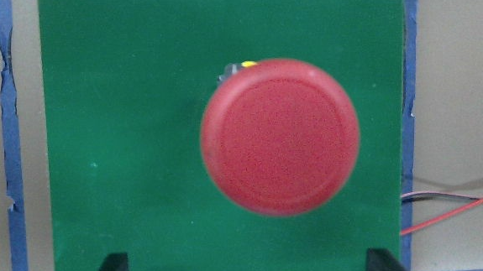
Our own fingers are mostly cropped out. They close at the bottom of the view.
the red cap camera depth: 146 millimetres
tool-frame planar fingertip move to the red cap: Right 12 millimetres; up 53 millimetres
